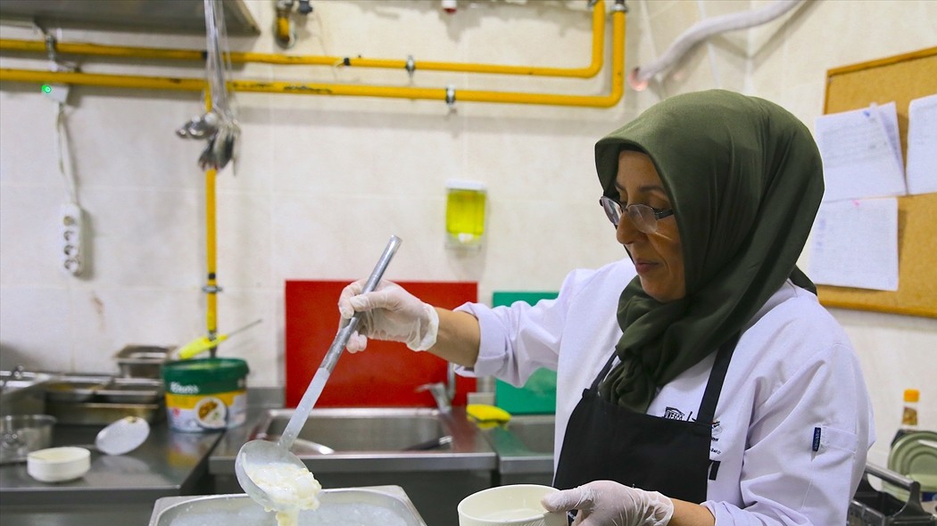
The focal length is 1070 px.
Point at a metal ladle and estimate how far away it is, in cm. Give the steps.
Pixel: (299, 417)
Edges: (250, 497), (400, 237)
Size in the image = √((400 - 250)² + (497 - 237)²) = 300 px
Real size ≈ 42.4 cm
Depth = focal length · real size / size in the image = 1070 · 42.4 / 300 = 151.2 cm
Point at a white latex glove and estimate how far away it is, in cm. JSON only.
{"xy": [598, 523], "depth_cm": 119.8}
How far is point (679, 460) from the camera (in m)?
1.385
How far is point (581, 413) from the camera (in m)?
1.521
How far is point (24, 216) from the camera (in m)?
2.358
